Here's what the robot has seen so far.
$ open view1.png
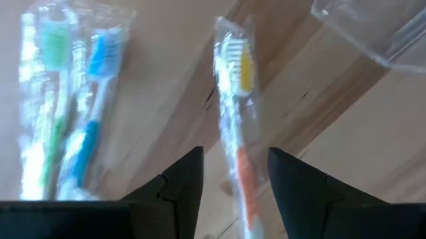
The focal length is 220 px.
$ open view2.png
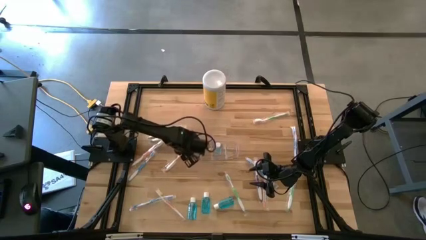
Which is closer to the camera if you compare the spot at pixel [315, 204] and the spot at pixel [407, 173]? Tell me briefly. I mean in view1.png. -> I'd say the spot at pixel [315, 204].
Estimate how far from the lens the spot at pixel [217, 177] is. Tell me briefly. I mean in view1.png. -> Depth: 14.5 centimetres.
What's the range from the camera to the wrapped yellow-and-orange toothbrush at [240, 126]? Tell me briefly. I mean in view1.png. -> I'd estimate 13.2 centimetres.
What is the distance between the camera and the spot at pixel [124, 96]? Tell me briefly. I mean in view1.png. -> 13.9 centimetres from the camera.
